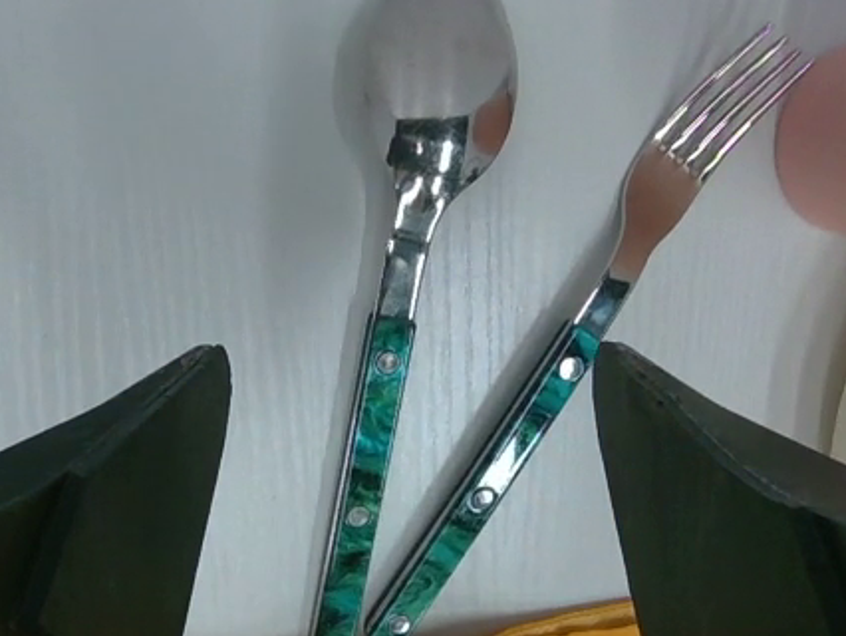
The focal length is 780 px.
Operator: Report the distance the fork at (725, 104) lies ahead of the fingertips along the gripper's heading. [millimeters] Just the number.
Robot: 107
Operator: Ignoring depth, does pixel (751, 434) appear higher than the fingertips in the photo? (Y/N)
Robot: N
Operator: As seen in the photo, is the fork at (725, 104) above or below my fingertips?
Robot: above
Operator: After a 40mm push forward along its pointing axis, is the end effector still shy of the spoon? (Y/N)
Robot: Y
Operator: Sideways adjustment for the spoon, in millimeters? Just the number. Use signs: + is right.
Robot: 8
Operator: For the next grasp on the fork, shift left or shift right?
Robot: right
